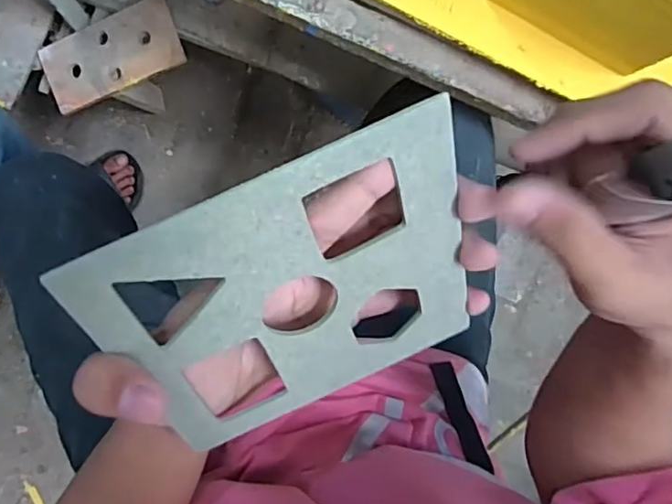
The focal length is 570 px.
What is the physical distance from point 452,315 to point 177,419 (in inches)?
4.91

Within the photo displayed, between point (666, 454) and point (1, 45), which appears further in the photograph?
point (1, 45)

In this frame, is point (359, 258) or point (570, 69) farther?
point (570, 69)

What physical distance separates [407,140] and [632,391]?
20.0cm

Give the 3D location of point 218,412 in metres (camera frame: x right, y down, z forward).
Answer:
(-0.052, 0.070, 0.242)

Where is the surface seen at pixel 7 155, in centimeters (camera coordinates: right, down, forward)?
(-36.5, -10.6, 60.4)

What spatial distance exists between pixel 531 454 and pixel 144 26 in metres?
0.675

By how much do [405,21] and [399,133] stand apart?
0.362 metres

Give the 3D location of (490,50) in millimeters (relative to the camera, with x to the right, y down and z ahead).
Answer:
(124, -165, 499)

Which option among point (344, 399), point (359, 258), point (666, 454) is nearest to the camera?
point (359, 258)

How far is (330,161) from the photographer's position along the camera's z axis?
177 mm

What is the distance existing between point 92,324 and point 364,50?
409 millimetres

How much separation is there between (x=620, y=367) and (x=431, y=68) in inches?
12.35

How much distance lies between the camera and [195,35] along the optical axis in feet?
2.497

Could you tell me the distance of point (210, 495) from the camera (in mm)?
366

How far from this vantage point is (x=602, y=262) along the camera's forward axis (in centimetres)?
21.4

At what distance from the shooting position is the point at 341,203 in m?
0.191

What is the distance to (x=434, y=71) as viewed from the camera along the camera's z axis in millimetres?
517

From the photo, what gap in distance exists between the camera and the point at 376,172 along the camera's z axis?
0.189 m

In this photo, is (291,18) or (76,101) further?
(76,101)

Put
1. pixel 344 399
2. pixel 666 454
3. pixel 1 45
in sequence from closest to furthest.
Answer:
pixel 666 454, pixel 344 399, pixel 1 45

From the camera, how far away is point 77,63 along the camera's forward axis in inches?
29.95

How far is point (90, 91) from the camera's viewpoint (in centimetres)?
76.3
